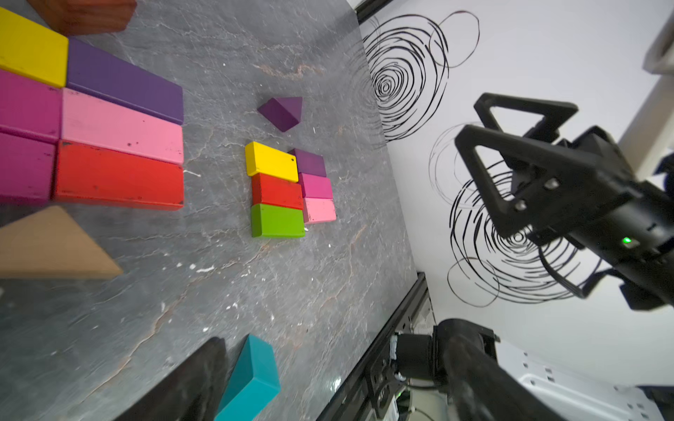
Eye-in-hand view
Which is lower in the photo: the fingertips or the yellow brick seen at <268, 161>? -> the fingertips
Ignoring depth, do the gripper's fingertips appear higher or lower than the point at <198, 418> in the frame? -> higher
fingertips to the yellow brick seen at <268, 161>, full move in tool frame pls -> left: 6.9 cm, up: 2.2 cm, forward: 18.0 cm
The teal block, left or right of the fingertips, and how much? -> left: 5.9 cm
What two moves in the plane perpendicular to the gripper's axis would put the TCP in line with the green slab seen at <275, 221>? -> left: 6.0 cm, down: 2.6 cm
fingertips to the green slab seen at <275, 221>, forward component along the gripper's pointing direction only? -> about 14.5 cm
